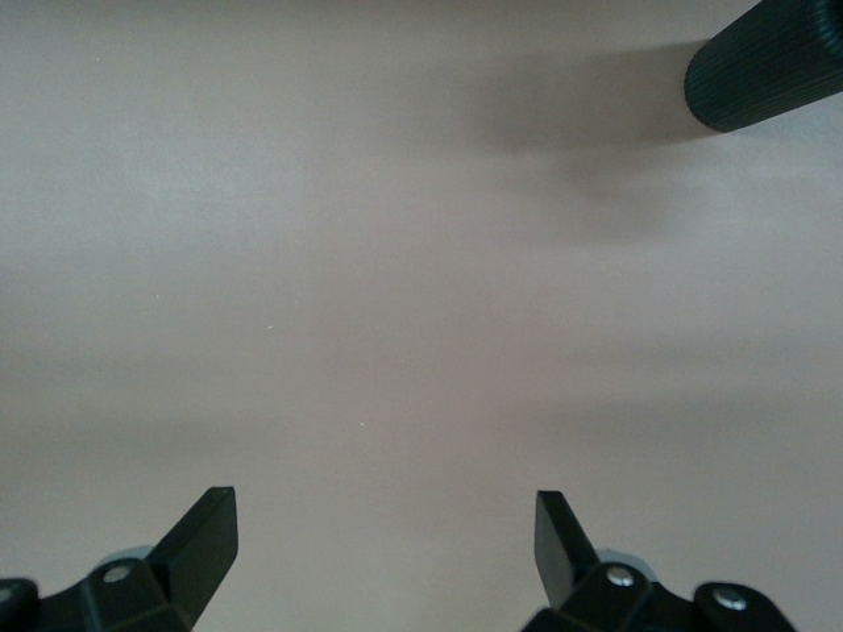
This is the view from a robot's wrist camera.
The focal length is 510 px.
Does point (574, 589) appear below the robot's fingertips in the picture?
yes
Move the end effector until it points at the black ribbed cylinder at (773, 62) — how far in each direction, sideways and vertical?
right: 28.1 centimeters, up: 22.8 centimeters
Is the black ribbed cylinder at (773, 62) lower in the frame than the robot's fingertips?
no
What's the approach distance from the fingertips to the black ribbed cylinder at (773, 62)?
24.9 centimeters
